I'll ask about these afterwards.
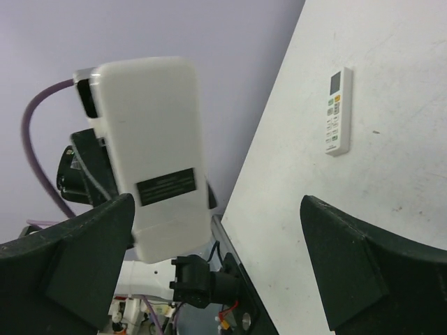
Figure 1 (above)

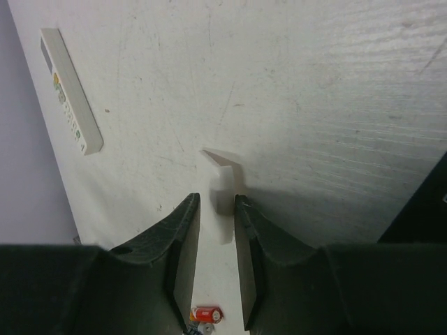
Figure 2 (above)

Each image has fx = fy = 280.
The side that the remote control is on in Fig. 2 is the left.
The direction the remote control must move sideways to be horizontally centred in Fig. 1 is left.
